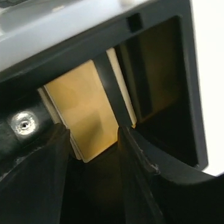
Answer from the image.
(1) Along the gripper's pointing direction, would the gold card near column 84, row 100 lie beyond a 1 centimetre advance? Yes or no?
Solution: Yes.
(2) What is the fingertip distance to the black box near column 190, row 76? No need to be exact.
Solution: About 7 centimetres.
